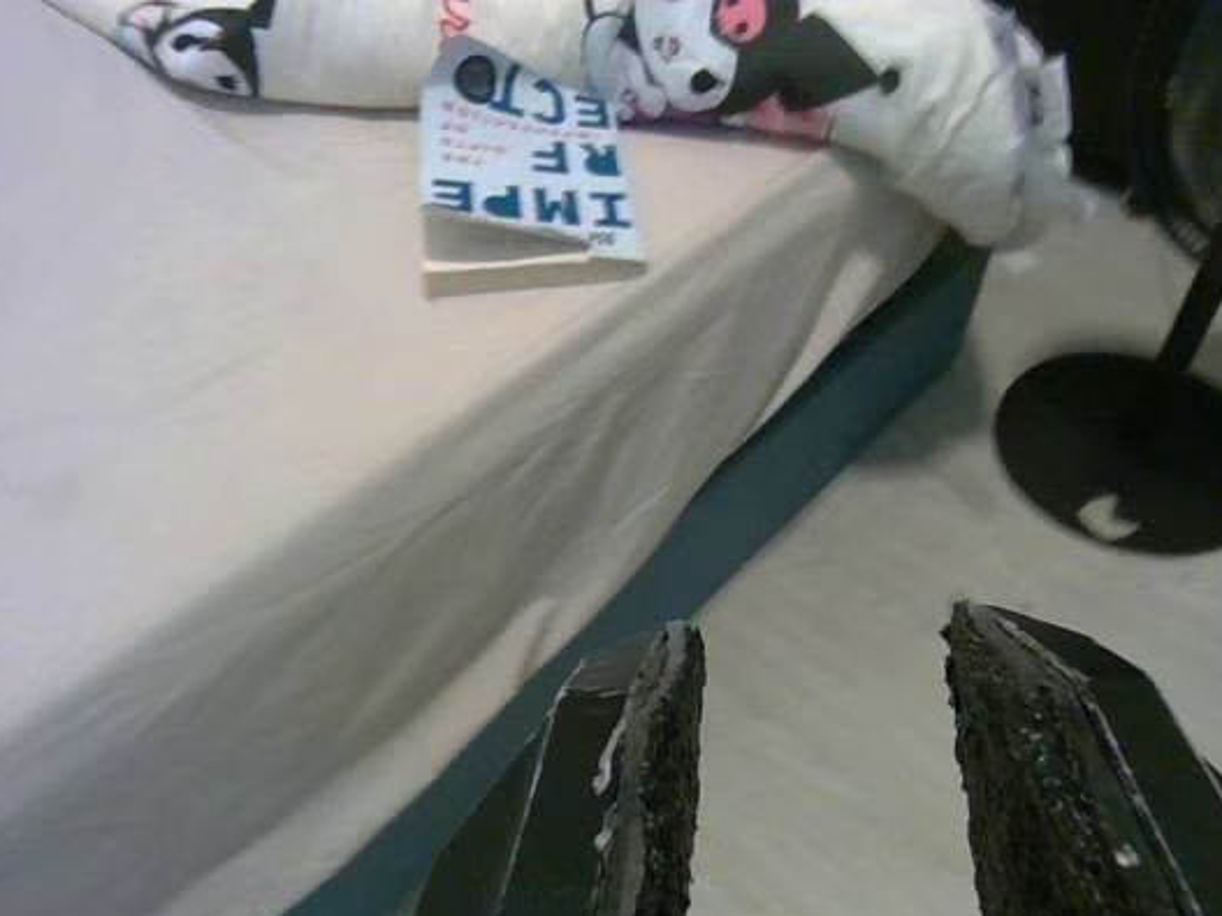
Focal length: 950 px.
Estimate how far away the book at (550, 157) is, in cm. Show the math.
Real size ≈ 14.5 cm
Edges: (422, 166), (623, 152)
Apparent size = √((623 − 422)² + (166 − 152)²) = 201 px
Distance from the camera = focal length × real size / apparent size = 950 × 14.5 / 201 = 68.5 cm
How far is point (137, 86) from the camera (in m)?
0.769
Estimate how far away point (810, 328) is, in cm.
79.2
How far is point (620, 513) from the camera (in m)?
0.715
